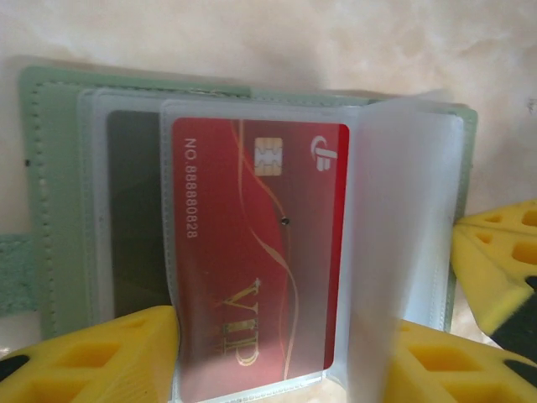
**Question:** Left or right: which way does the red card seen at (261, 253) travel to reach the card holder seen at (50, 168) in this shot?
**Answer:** Left.

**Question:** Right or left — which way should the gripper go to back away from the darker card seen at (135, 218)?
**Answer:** Right.

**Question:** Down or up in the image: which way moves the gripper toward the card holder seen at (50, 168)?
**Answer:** Up.

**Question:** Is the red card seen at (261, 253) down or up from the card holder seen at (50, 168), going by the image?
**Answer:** Down.

